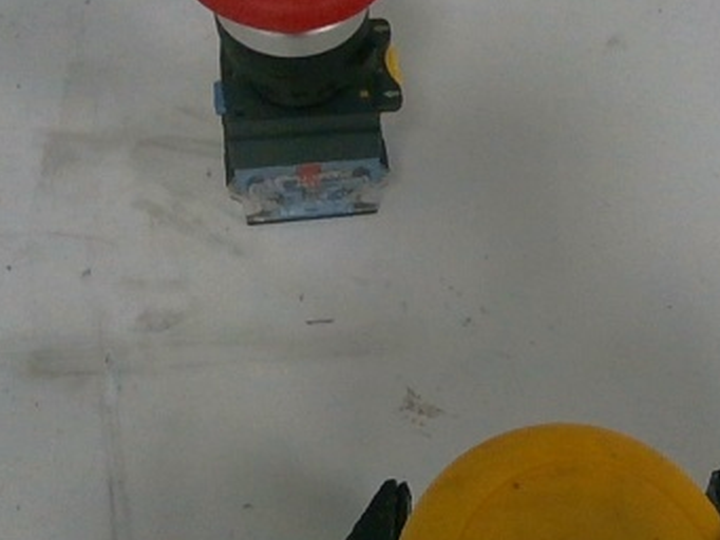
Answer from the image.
closest to lens, the surface at <184, 197> or the surface at <87, 538>:
the surface at <87, 538>
farther from lens, the surface at <254, 193> or the surface at <674, 53>:
the surface at <674, 53>
sensor-to-surface at <106, 47> distance:
0.232 m
distance from camera to the surface at <706, 340>:
0.196 m
the surface at <609, 235> distance from viewpoint:
0.209 m
distance the surface at <254, 193> to the surface at <674, 53>:
0.128 m
